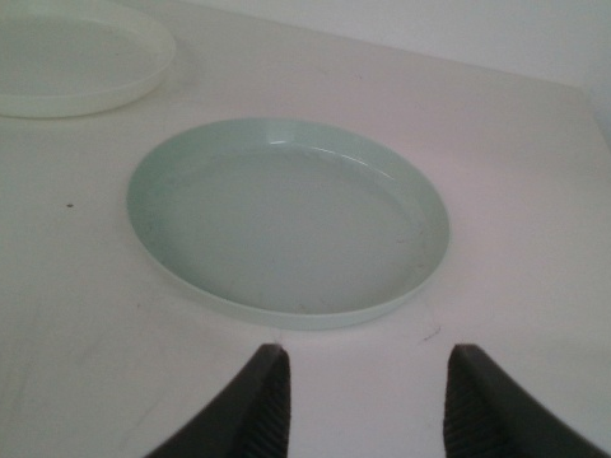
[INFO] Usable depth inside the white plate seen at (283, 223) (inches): 0.6 inches
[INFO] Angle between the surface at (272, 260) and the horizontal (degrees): 1 deg
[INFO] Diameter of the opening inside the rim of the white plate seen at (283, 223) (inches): 7.0 inches
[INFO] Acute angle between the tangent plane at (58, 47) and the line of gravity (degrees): 90 deg
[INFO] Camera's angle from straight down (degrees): 50 deg
